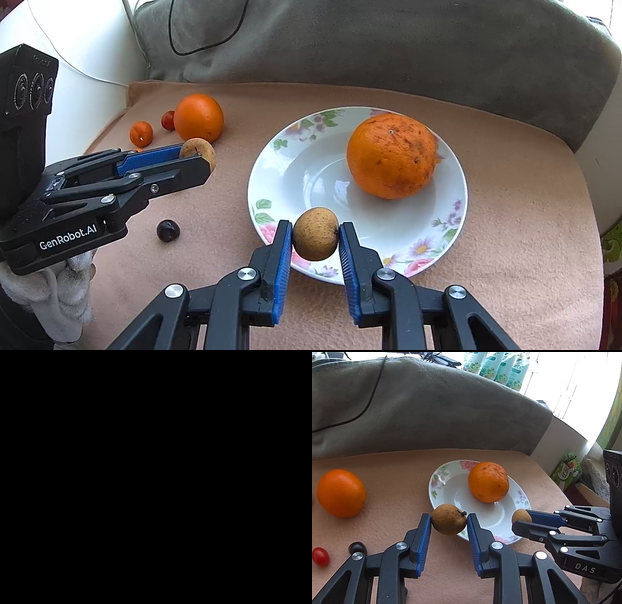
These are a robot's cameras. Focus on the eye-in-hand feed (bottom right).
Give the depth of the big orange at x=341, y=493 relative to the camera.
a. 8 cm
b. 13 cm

b. 13 cm

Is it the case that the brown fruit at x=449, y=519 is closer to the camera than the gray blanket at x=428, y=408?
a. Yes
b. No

a. Yes

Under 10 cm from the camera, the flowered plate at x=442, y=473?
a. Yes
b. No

b. No

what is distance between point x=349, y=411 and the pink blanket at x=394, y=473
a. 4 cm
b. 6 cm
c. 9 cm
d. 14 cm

d. 14 cm

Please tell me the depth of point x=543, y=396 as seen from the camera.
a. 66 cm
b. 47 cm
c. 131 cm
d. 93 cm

c. 131 cm

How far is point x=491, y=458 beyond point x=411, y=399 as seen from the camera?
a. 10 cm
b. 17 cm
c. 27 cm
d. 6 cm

b. 17 cm

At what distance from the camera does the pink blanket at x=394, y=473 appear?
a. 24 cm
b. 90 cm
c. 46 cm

a. 24 cm

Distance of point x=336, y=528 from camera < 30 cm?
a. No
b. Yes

b. Yes

